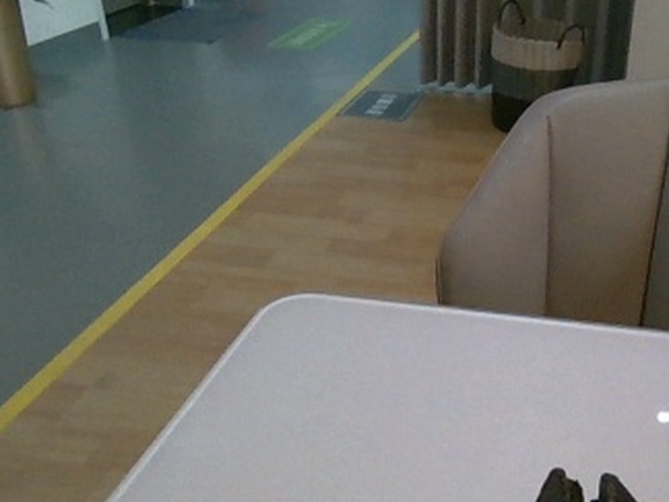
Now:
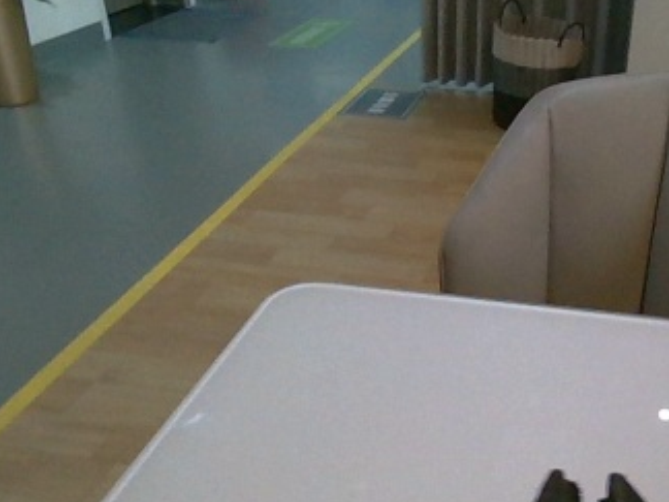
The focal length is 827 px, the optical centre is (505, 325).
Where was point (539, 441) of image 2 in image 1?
[536, 457]
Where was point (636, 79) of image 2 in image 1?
[637, 86]
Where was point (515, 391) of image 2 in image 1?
[513, 407]
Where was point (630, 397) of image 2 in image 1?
[631, 414]
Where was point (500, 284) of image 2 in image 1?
[498, 295]
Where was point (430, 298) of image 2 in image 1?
[426, 310]
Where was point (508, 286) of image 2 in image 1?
[507, 297]
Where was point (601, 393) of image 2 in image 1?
[601, 409]
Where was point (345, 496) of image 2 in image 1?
out of view
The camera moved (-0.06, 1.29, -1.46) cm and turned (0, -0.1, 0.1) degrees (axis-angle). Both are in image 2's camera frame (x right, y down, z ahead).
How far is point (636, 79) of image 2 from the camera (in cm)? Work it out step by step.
Same point in image 1: (637, 86)
Lens distortion: small
Without the rotation = (637, 86) rotated by (0, 0.1, -0.1) degrees = (638, 86)
Shift in y = 86 − 79 = 7 px, too small to triangulate
Depth by eye ≈ 87.0 cm
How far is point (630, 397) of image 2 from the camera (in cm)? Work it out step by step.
Same point in image 1: (631, 414)
Lens distortion: small
Without the rotation = (631, 414) rotated by (0, 0.1, -0.1) degrees = (633, 414)
Shift in y = 414 − 397 = 17 px
Pixels from centre = 414 − 325 = 89 px
Depth = (focal length × move down − pixels from centre × move ahead) ÷ shift = (827 × 1.29 − 89 × (-1.46)) ÷ 17 = (1066.83 − (-129.94)) ÷ 17 = 1196.77 ÷ 17 = 70.4 cm
